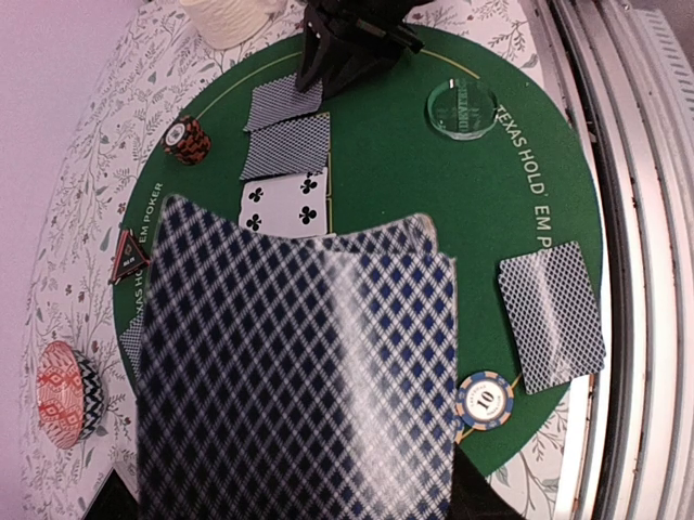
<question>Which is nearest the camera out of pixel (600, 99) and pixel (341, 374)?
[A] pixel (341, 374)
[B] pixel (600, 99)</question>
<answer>[A] pixel (341, 374)</answer>
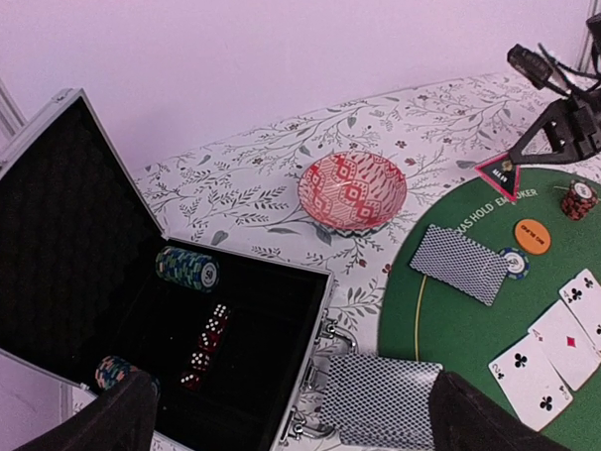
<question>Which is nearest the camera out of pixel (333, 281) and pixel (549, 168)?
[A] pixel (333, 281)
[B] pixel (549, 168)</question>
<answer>[A] pixel (333, 281)</answer>
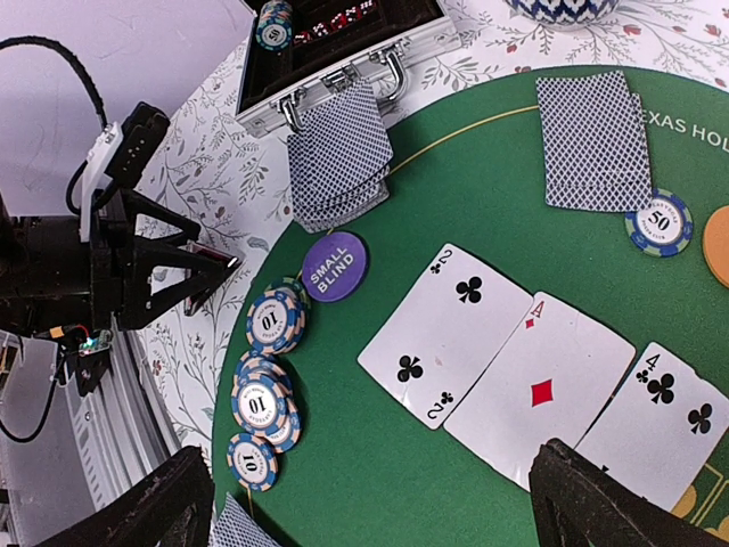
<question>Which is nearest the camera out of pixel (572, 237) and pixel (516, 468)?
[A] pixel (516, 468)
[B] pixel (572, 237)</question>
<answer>[A] pixel (516, 468)</answer>
